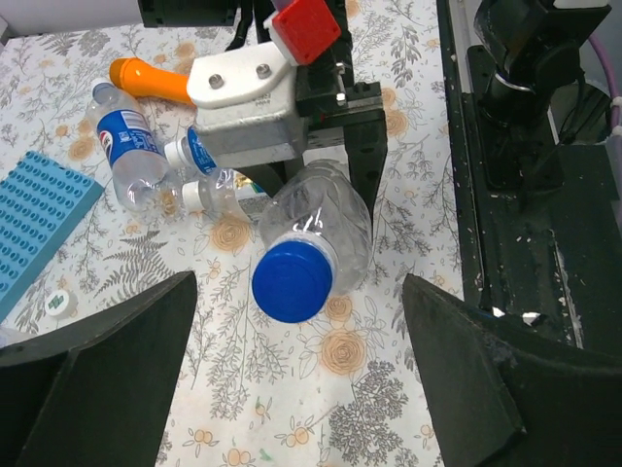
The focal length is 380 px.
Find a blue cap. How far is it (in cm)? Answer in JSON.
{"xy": [293, 277], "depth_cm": 14.0}
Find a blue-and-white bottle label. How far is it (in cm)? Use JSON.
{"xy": [123, 131], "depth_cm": 42.2}
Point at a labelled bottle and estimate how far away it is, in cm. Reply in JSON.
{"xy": [224, 192], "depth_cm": 36.7}
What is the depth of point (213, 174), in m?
0.386
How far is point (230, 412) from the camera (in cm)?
33.8
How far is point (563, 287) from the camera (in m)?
0.333
